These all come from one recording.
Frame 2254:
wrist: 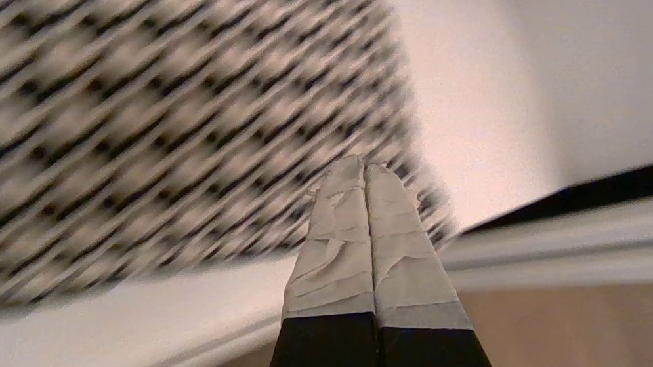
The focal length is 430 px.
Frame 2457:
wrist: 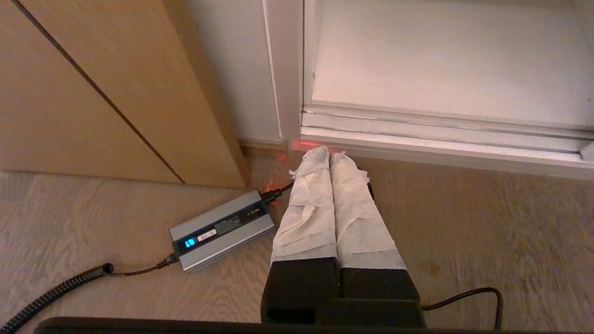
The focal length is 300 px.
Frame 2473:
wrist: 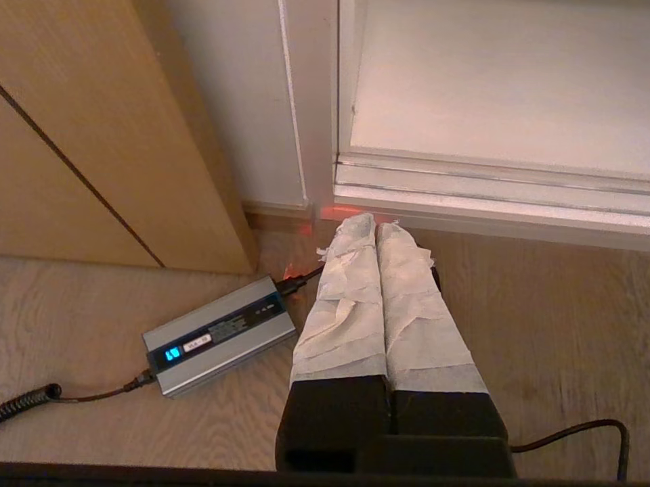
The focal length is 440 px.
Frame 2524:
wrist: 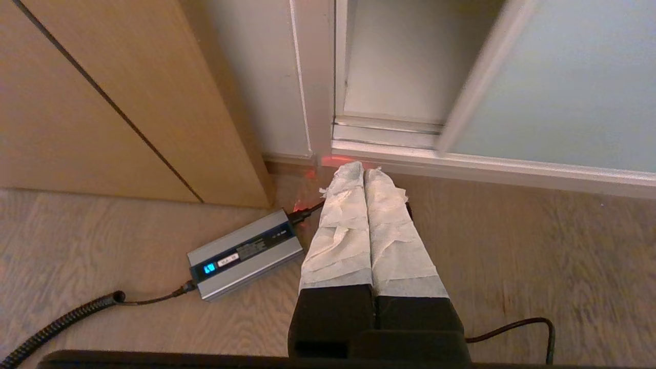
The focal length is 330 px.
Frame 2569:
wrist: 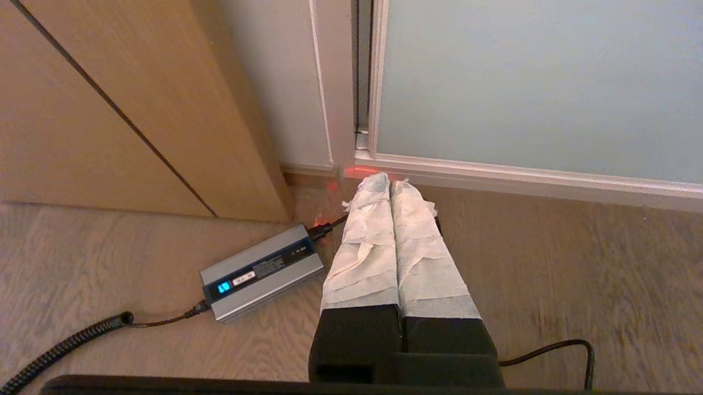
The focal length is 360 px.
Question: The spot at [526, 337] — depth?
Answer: 67.0 cm

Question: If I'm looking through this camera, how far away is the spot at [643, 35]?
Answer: 46.2 cm

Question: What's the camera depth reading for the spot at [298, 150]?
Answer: 70.6 cm

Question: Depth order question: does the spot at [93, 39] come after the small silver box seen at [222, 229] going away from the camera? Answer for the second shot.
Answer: No

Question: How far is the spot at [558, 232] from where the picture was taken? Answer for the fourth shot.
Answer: 74.5 cm

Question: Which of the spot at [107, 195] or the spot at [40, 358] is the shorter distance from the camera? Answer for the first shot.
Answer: The spot at [40, 358]

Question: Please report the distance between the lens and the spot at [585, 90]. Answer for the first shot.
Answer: 43.6 cm

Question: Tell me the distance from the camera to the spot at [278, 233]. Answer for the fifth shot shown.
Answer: 70.8 cm

